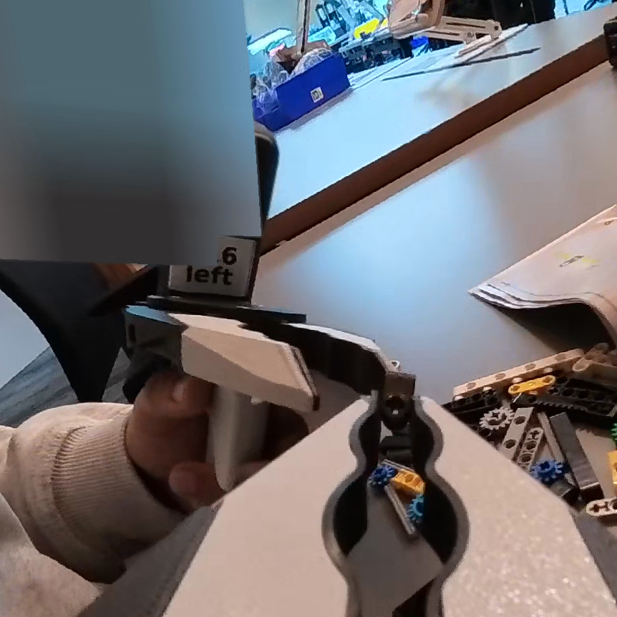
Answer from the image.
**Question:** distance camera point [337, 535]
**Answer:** 9 centimetres

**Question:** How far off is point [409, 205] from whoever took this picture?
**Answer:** 68 centimetres

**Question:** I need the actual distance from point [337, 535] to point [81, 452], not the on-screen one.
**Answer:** 27 centimetres

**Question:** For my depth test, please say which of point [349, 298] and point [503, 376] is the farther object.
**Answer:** point [349, 298]

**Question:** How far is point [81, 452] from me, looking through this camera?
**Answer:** 33 centimetres

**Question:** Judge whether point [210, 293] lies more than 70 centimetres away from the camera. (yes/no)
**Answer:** no

